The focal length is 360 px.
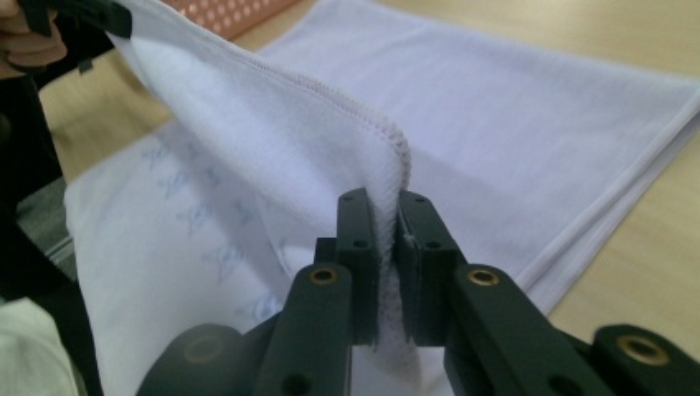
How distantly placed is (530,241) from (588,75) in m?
0.157

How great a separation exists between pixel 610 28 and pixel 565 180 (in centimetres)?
17.3

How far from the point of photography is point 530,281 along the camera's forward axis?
0.180 metres

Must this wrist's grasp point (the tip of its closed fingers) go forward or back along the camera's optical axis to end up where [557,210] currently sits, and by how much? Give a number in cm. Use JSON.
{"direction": "forward", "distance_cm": 9.1}

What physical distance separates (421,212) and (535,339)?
0.045 meters

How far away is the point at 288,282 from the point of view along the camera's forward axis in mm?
213

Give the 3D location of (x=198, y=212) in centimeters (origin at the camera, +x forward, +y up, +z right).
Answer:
(27.3, -1.1, -11.5)

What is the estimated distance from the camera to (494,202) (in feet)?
0.711

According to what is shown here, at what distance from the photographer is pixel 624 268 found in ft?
0.576

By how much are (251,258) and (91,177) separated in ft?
0.720

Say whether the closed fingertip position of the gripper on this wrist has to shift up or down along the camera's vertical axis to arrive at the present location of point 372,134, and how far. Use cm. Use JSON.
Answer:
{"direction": "up", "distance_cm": 2.4}

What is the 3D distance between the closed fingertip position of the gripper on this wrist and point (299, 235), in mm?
118

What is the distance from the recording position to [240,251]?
0.238 metres

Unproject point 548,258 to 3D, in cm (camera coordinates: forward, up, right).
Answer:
(18.6, -3.2, 10.4)

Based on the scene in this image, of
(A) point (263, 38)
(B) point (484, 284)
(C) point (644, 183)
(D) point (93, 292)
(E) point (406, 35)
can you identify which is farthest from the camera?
(A) point (263, 38)

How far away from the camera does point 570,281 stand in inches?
6.95

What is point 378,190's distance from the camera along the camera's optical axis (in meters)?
0.103

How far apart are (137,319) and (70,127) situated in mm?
317

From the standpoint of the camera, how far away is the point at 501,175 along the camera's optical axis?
228 mm

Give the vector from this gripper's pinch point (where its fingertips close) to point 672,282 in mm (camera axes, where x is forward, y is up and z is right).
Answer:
(54, -33, 142)

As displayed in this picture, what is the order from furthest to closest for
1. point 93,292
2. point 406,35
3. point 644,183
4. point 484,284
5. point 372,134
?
point 406,35, point 93,292, point 644,183, point 372,134, point 484,284

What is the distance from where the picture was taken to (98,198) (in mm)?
314

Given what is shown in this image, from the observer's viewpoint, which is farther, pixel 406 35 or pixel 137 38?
pixel 406 35

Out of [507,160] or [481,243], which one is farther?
[507,160]

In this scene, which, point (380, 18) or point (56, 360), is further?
point (380, 18)

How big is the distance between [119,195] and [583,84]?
0.383 m

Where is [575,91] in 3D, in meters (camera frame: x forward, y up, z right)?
(0.258, 0.077, 0.164)
